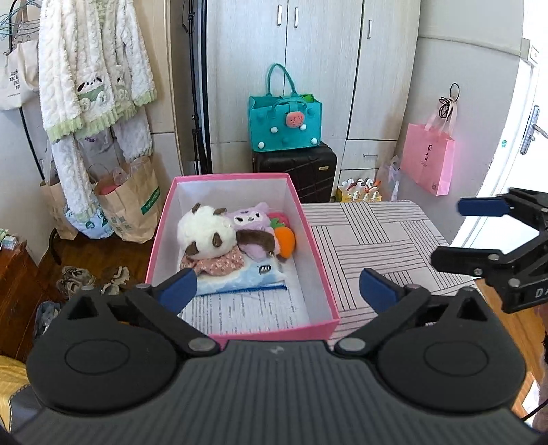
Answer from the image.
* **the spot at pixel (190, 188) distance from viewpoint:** 44 cm
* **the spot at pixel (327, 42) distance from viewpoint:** 94 cm
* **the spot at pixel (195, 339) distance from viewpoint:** 6 cm
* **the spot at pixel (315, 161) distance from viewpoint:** 106 cm
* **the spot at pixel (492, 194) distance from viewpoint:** 78 cm
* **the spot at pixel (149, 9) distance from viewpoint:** 76 cm
